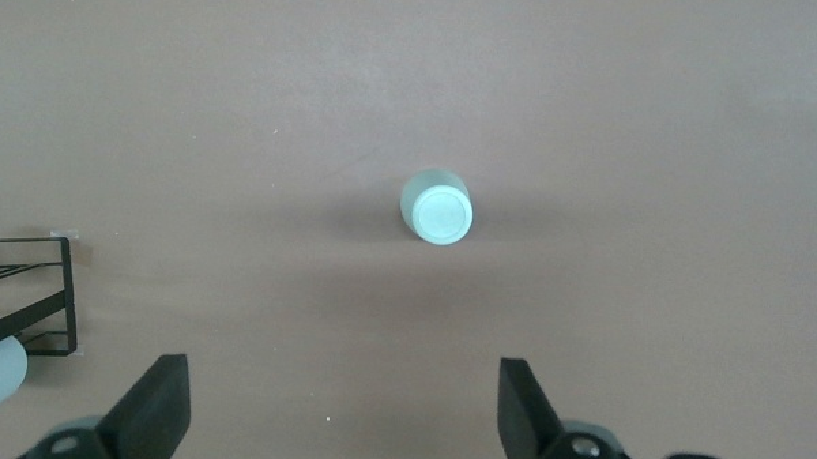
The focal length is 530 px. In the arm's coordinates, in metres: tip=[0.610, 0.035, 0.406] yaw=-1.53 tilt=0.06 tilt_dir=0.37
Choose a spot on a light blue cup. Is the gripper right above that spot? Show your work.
Light blue cup: pixel (433, 203)
Going straight down, the gripper lands at: (379, 212)
Gap right in the image ≈ 0.053 m
Gap up in the image ≈ 0.017 m
Image right, in the arm's axes = (cos(yaw), sin(yaw)) = (cos(-1.53), sin(-1.53)) = (0.041, -0.999)
Image up, in the arm's axes = (-sin(yaw), cos(yaw)) = (0.999, 0.041)
Move = gap right × image right + gap up × image up = 0.053 × (0.041, -0.999) + 0.017 × (0.999, 0.041) = (0.019, -0.052) m
Target = tip + move = (0.610, 0.035) + (0.019, -0.052) = (0.629, -0.017) m
Distance to move = √(0.019² + (-0.052)²) = 0.055 m
Lined up (within 0.02 m)? 0.055 ≥ 0.02, so no
